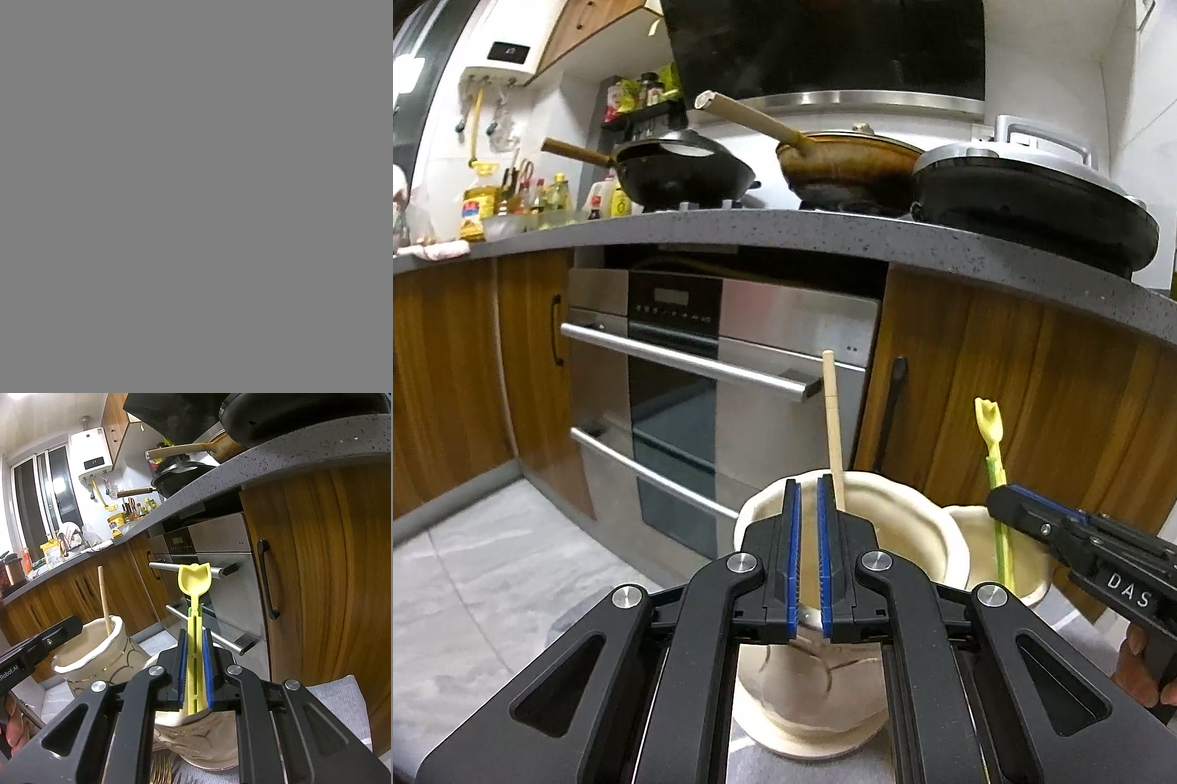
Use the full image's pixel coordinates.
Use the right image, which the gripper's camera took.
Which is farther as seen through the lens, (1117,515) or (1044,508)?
(1117,515)

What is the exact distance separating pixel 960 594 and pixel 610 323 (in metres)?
0.630

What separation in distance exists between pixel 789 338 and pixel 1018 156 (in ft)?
1.045

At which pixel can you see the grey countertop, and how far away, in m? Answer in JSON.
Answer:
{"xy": [810, 229], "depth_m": 0.356}

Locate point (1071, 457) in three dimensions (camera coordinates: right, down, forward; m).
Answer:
(0.309, 0.070, 0.311)

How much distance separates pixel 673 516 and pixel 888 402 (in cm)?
46.9

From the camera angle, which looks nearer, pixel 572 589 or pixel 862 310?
pixel 862 310

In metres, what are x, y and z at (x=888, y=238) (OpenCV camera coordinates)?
(0.097, -0.147, 0.324)

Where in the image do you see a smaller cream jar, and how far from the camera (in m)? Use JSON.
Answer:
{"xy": [1028, 566], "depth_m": 0.150}

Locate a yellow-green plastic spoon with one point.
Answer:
[988,415]

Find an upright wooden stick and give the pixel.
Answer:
(832,415)

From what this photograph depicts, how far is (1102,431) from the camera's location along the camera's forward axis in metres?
0.287

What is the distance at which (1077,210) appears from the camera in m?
0.215

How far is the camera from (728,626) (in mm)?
62

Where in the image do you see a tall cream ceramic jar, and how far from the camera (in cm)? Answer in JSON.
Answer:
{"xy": [931, 542], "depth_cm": 13.2}

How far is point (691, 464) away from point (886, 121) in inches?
37.29

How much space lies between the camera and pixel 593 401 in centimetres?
65.9

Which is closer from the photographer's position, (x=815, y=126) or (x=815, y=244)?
(x=815, y=244)

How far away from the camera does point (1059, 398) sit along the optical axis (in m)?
0.306

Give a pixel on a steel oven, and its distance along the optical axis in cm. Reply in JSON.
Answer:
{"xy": [690, 386], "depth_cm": 52.5}

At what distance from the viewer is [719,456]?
0.538 meters

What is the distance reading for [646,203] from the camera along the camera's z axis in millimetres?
773

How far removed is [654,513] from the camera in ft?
2.202
